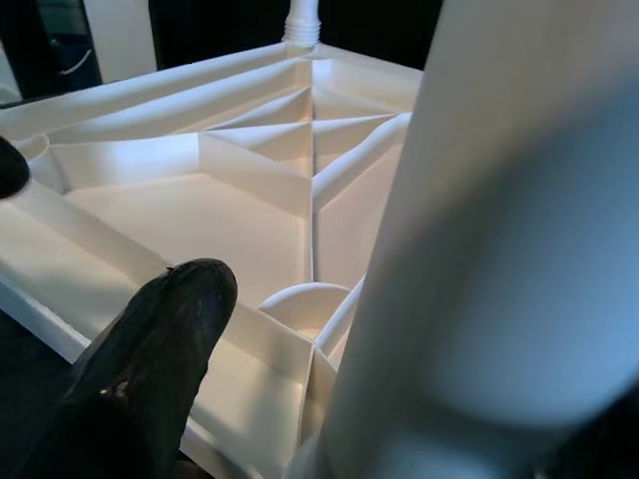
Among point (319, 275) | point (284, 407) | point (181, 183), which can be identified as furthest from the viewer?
point (181, 183)

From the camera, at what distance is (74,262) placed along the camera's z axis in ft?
0.639

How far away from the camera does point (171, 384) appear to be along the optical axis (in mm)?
66

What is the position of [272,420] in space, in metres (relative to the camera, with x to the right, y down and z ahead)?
(-0.015, 0.062, 0.129)

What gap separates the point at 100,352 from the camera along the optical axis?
0.062 metres

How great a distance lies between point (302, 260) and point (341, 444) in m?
0.151

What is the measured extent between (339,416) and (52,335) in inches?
5.35

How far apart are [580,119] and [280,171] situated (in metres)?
0.226

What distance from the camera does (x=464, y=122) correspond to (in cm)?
4.2

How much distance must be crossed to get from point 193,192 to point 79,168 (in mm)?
71

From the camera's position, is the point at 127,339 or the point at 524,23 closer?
the point at 524,23

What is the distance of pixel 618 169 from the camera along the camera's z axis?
0.120 ft

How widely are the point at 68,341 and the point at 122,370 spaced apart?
112mm

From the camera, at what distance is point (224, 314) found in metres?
0.090

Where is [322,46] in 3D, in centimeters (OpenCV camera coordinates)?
(0.5, -22.2, 48.4)

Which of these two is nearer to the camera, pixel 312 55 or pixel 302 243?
pixel 302 243

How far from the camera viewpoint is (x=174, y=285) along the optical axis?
0.078m

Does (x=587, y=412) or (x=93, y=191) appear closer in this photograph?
(x=587, y=412)

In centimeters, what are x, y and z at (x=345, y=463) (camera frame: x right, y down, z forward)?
(0.5, 4.2, 7.2)

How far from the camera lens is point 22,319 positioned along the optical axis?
6.46 inches

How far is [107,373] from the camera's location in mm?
59

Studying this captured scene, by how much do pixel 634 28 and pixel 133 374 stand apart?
73 mm

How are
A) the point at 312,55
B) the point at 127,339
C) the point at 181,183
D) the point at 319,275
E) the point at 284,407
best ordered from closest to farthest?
the point at 127,339, the point at 284,407, the point at 319,275, the point at 181,183, the point at 312,55
